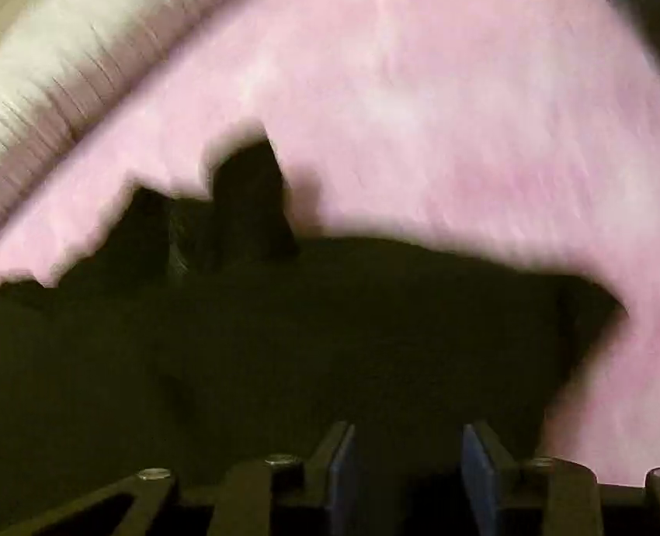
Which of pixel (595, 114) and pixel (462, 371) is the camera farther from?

pixel (595, 114)

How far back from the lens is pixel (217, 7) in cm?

76.7 cm

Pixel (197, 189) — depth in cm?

47.6 cm

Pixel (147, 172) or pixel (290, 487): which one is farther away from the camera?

pixel (147, 172)

